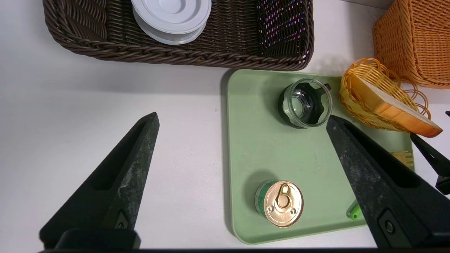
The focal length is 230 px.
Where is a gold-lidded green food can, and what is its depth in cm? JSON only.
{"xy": [278, 197], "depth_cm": 32.3}
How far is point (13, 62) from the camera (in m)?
0.282
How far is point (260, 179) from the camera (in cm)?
35.5
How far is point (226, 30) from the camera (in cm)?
36.0
